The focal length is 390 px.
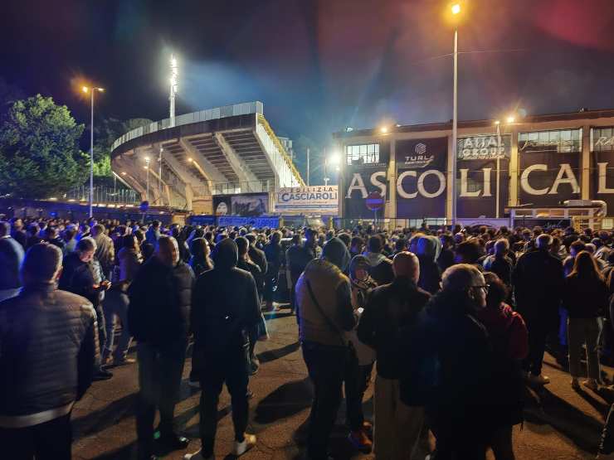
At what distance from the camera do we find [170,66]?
53406 mm

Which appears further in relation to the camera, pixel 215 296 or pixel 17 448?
pixel 215 296

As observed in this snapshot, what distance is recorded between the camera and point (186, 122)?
132ft

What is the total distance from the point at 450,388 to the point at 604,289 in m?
4.07

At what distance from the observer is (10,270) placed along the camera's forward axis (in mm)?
4180

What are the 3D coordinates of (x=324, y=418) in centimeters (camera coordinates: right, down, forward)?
(15, 163, 331)

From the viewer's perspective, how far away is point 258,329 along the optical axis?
5.60 metres

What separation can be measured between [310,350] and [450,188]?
96.5 ft

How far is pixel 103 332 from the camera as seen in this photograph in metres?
5.73

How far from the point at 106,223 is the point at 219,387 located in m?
16.3

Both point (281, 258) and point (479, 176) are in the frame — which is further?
point (479, 176)

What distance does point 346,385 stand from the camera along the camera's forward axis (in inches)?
150

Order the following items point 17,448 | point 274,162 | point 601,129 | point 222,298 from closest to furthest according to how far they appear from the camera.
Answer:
point 17,448 < point 222,298 < point 601,129 < point 274,162

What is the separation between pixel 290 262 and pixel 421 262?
303 cm

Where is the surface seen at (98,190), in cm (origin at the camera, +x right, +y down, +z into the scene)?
(-2930, -559, 5412)

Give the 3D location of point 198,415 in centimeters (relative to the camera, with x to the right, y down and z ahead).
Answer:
(-127, 217, 451)

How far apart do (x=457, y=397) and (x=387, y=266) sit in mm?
1841

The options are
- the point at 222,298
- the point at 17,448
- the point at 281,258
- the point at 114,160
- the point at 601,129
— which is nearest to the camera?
the point at 17,448

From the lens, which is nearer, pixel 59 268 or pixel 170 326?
pixel 59 268

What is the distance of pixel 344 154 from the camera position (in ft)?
109

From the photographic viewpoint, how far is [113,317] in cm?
606

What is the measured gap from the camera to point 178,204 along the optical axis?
50.0 m

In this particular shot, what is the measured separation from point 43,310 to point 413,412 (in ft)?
8.72
